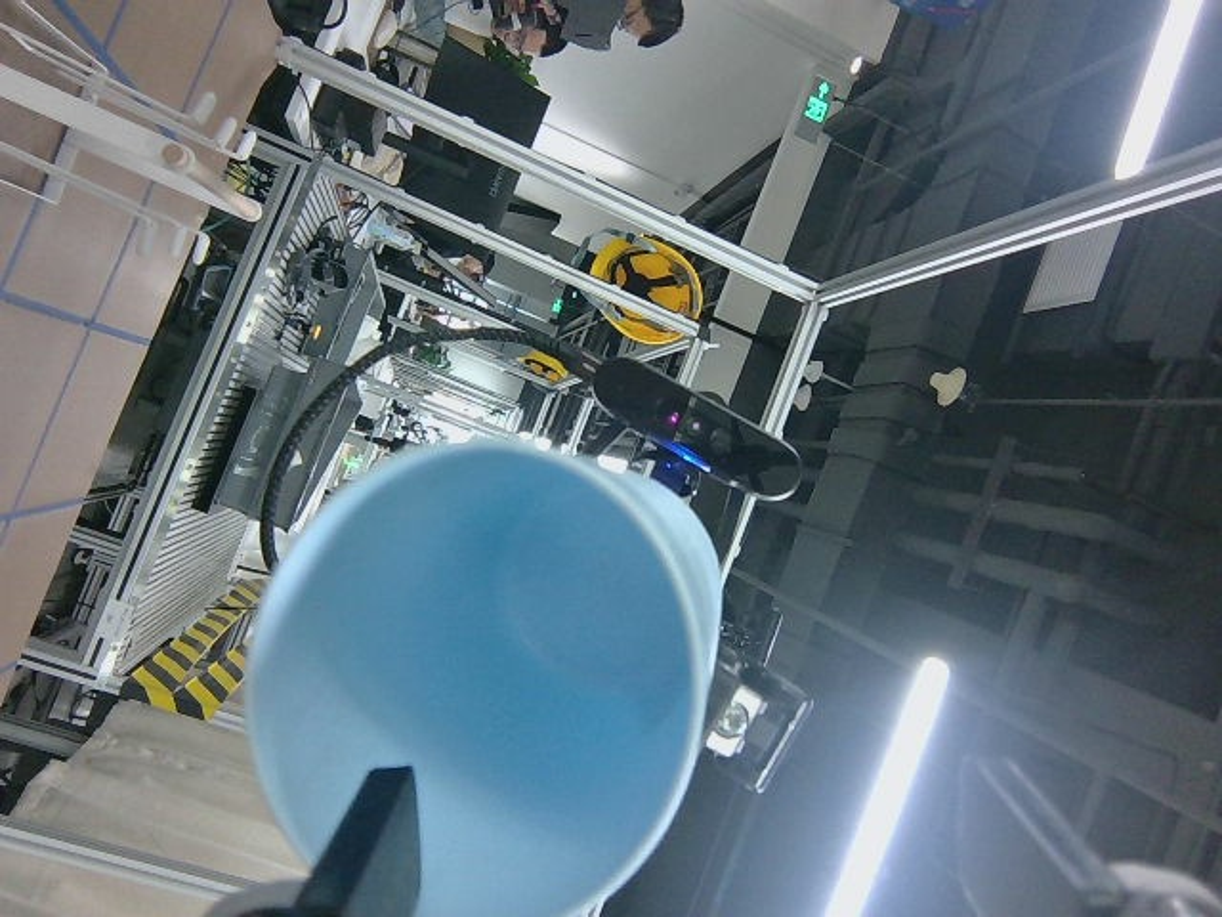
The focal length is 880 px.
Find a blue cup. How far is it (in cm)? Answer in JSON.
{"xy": [493, 616], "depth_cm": 20.9}
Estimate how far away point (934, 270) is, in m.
1.17
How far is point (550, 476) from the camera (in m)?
0.19
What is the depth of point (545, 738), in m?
0.20
